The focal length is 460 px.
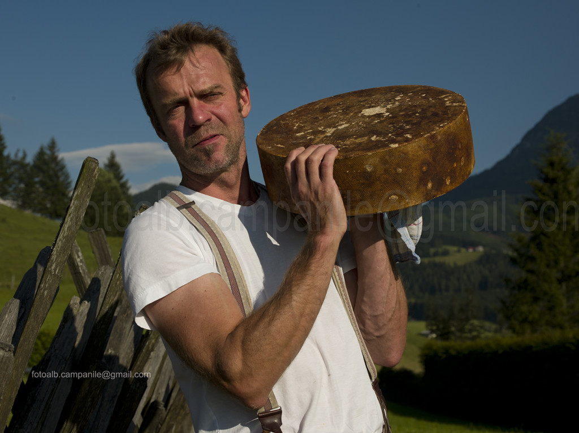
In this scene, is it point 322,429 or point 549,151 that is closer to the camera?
point 322,429

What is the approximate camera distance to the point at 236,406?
5.16ft

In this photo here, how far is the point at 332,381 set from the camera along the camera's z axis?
164 centimetres

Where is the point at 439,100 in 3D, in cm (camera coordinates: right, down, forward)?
(62, -48, 191)

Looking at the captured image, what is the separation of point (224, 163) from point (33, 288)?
100 centimetres

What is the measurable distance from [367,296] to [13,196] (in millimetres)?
75428

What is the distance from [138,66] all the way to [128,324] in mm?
1724

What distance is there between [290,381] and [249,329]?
0.34 m

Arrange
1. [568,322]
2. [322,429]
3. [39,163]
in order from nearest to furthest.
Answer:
[322,429] → [568,322] → [39,163]

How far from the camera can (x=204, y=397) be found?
1617mm

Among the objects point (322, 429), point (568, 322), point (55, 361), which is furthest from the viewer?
point (568, 322)

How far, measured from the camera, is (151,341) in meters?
3.02

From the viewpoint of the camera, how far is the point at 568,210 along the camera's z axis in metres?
28.1

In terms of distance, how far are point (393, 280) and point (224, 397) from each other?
0.90 meters

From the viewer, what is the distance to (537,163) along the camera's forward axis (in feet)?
95.6

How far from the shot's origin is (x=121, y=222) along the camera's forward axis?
167 ft

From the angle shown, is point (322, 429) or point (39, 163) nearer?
point (322, 429)

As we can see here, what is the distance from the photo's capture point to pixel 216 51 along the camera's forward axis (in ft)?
6.88

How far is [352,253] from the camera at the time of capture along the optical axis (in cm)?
211

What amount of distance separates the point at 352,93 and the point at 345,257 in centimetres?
82

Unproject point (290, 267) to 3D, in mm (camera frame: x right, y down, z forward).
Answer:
(5, 174, 1570)

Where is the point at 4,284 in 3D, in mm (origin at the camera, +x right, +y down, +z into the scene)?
(-14714, 3536, 23969)

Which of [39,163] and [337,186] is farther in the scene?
[39,163]
